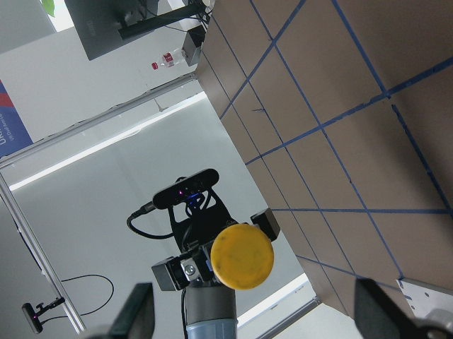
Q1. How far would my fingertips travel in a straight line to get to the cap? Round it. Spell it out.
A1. Four centimetres

